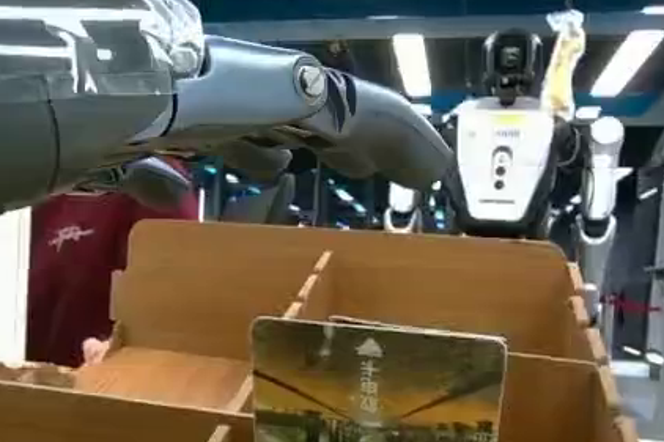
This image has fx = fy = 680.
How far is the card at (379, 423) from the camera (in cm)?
14.8
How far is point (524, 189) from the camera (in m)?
1.902
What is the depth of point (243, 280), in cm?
30.0
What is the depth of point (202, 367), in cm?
29.7
